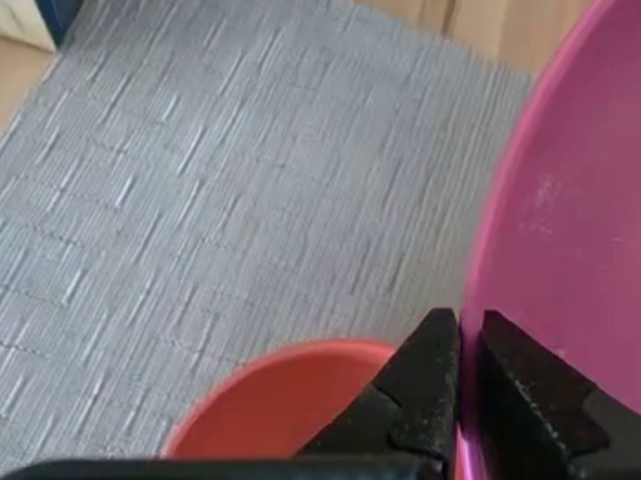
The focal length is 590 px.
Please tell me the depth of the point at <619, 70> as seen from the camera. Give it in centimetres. 11.3 cm.
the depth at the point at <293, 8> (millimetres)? 378 mm.
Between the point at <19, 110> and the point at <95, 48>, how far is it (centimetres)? 5.3 cm.
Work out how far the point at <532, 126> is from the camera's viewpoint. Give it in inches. 4.2 in.
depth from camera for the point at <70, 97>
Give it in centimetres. 34.1 cm.
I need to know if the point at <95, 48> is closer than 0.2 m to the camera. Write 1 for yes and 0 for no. 0
